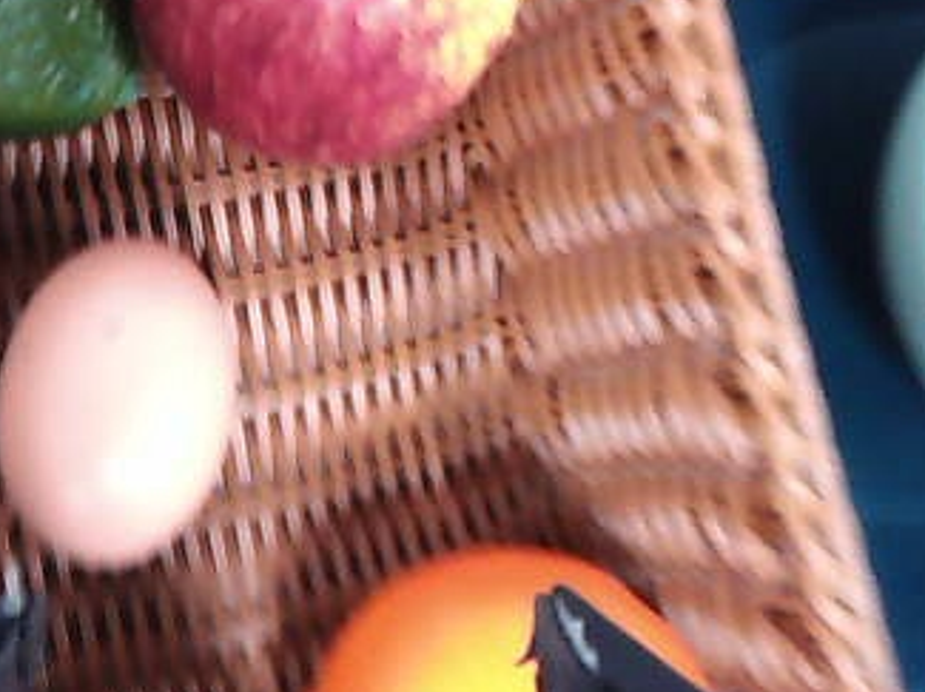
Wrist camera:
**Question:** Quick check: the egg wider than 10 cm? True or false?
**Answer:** False.

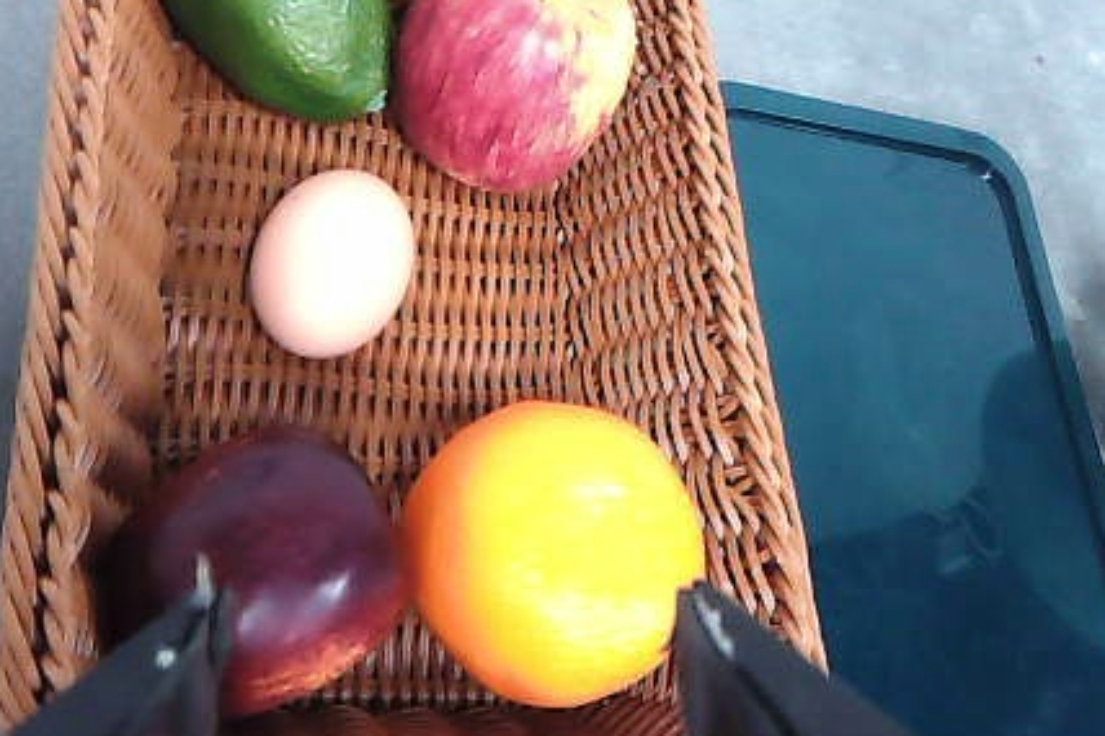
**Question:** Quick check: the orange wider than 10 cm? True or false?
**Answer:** False.

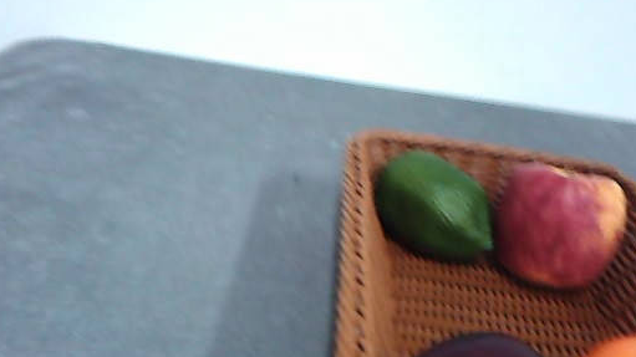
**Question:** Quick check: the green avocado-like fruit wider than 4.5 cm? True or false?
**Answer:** True.

